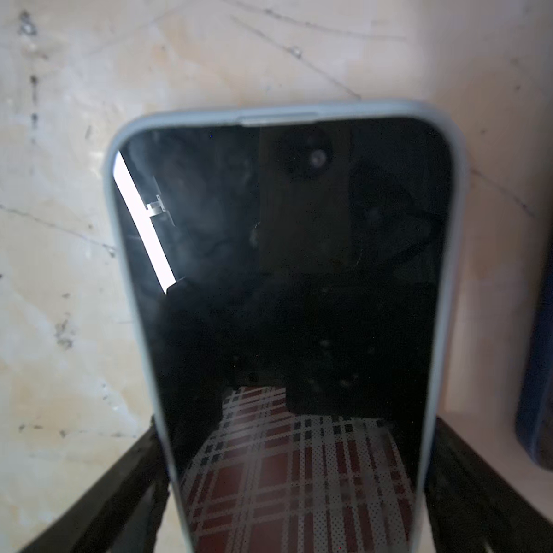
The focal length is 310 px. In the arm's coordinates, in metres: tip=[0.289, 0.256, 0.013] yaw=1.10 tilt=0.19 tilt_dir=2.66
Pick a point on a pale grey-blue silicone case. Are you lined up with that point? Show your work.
Pale grey-blue silicone case: at (179, 118)
Going straight down, the gripper lands at: (291, 436)
Offset right in the picture: about -0.023 m
Offset up in the picture: about 0.085 m
Picture right, in the arm's axes = (cos(yaw), sin(yaw)) = (cos(1.10), sin(1.10)) = (0.454, 0.891)
Picture up, in the arm's axes = (-sin(yaw), cos(yaw)) = (-0.891, 0.454)
Move = offset right * picture right + offset up * picture up = -0.023 * (0.454, 0.891) + 0.085 * (-0.891, 0.454) = (-0.086, 0.018) m
Target = tip + move = (0.289, 0.256) + (-0.086, 0.018) = (0.203, 0.274) m
Distance to move = sqrt((-0.086)^2 + 0.018^2) = 0.088 m
Lined up (within 0.02 m)? 0.088 >= 0.02, so no
